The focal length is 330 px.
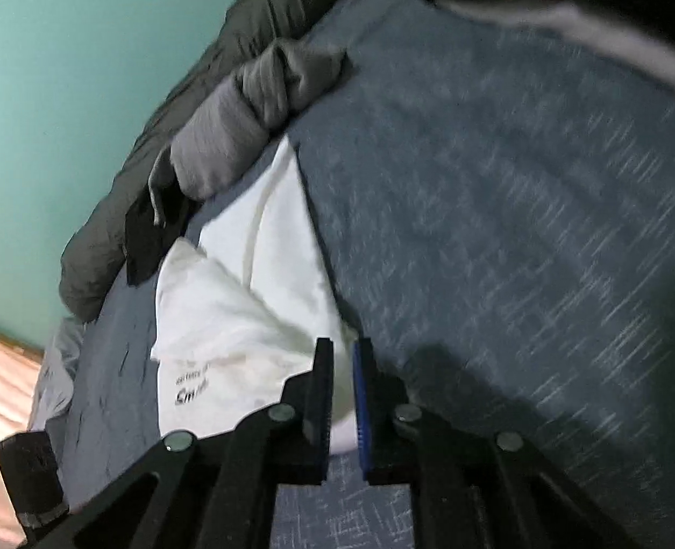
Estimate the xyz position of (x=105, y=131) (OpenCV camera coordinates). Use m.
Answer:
(-0.903, -0.545, 0.961)

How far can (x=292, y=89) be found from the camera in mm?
372

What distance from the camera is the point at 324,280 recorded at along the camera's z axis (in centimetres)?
23.1

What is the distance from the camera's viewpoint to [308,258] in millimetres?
252

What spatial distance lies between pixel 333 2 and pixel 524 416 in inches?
37.02

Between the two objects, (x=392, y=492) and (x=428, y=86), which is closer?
(x=392, y=492)

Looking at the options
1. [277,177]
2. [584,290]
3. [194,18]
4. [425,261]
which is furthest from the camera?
[194,18]

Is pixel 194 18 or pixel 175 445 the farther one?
pixel 194 18

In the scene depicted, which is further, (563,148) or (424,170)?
(424,170)

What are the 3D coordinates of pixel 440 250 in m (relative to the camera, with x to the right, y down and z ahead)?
(0.057, -0.013, 0.176)

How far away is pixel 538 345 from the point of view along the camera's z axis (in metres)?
0.121

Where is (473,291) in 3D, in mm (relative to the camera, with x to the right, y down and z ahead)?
(66, 9, 152)

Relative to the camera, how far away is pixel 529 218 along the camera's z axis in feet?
0.474

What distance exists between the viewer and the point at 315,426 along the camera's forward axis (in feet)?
0.275

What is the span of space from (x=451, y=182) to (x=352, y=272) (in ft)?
0.289

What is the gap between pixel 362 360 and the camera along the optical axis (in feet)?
0.390

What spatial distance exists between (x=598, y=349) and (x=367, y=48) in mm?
451

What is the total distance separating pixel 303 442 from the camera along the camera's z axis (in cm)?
8.0

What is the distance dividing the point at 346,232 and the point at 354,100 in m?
0.184

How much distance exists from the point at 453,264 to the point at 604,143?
0.111 m

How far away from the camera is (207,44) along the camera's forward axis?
870 mm

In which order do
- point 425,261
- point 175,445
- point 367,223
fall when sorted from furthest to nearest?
point 367,223
point 425,261
point 175,445

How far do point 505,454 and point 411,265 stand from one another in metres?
0.129
